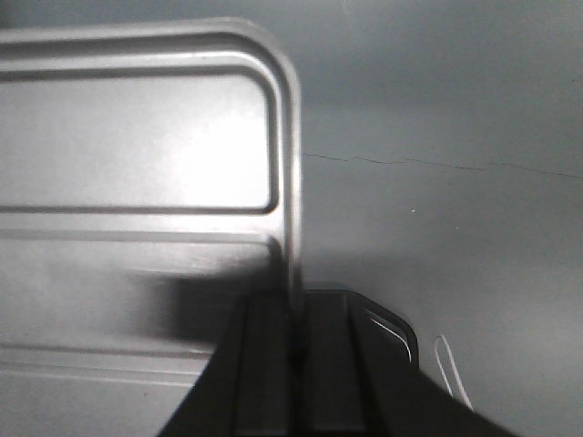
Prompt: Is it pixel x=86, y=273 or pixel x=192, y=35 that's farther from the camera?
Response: Pixel x=86, y=273 is more distant.

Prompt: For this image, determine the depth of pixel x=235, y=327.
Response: Approximately 9.7 centimetres.

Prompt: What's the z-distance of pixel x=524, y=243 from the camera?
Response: The depth is 93.9 centimetres.

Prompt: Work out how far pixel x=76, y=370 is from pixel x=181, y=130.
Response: ~8.4 centimetres

